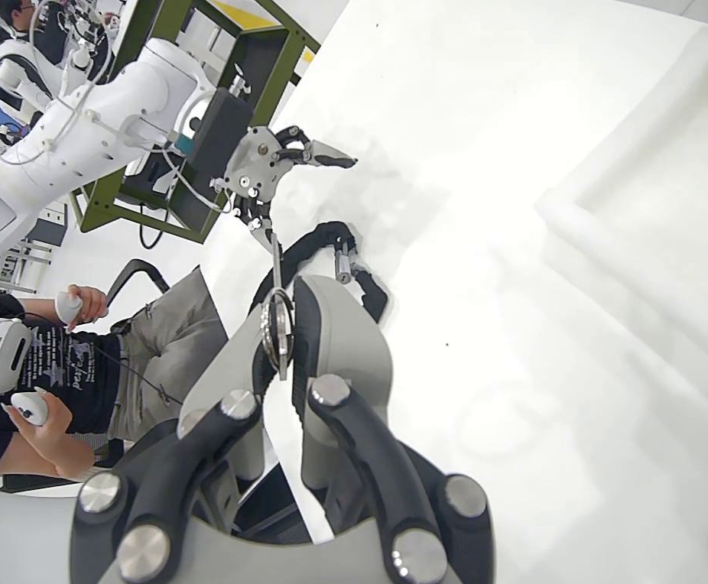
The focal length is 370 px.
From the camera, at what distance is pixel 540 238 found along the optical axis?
343 millimetres

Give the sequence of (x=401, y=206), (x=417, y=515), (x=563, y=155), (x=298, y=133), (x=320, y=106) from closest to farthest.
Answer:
(x=417, y=515) < (x=563, y=155) < (x=298, y=133) < (x=401, y=206) < (x=320, y=106)

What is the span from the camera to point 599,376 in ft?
0.964

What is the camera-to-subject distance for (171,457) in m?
0.069

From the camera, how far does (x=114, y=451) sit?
862 mm

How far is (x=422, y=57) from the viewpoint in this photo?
46.7cm

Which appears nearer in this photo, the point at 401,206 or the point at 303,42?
the point at 401,206

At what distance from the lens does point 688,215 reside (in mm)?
271

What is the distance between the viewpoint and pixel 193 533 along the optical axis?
58mm

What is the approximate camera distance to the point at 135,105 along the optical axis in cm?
35.5

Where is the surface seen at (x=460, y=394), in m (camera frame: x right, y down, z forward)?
(0.097, 0.096, 0.352)

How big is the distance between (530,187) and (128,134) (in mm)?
415

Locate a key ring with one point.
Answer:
(277, 334)

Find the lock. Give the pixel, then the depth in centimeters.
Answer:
(344,261), 43.4 centimeters

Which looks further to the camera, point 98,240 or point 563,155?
point 98,240

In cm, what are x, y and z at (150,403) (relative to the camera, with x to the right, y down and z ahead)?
(-48.5, 26.6, 79.9)

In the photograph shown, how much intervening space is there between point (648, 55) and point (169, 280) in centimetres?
219.9

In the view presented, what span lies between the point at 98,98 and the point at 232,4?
2442mm

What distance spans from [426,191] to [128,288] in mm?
2569
